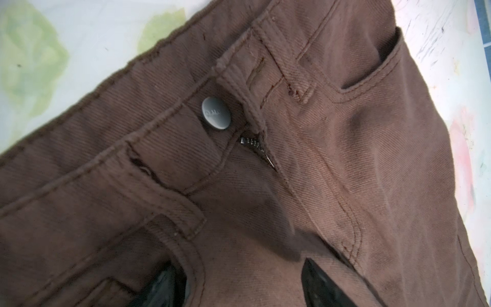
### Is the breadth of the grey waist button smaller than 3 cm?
Yes.

